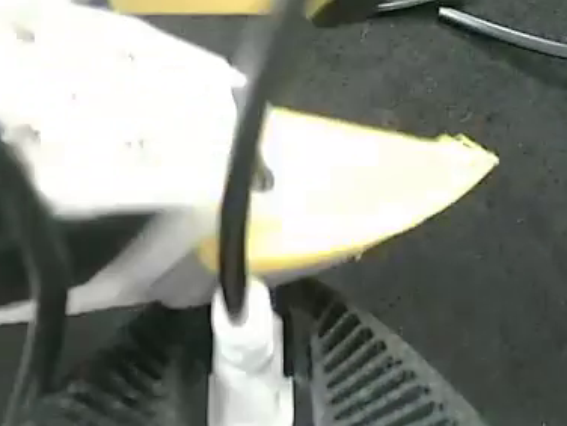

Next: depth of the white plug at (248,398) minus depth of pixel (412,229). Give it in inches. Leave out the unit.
-4.9
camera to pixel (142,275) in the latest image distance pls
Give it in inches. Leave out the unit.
4.1
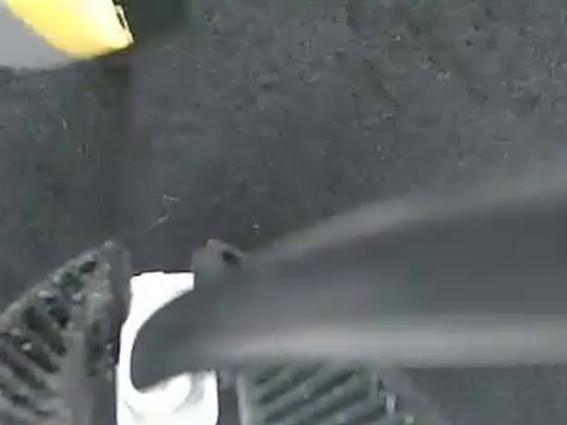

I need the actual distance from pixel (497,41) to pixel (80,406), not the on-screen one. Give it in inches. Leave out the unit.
5.7
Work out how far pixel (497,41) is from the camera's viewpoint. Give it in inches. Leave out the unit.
8.0
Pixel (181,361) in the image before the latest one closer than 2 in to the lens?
No
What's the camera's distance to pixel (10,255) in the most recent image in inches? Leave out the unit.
7.4
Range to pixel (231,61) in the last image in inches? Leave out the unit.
7.7
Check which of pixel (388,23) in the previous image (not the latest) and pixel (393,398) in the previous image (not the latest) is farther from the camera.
pixel (388,23) in the previous image (not the latest)
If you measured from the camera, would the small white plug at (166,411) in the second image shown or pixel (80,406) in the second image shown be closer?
pixel (80,406) in the second image shown
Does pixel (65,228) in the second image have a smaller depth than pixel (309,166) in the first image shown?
No
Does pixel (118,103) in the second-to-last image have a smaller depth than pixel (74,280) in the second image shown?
Yes
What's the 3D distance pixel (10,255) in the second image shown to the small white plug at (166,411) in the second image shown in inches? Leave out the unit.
3.4
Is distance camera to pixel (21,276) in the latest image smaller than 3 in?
No
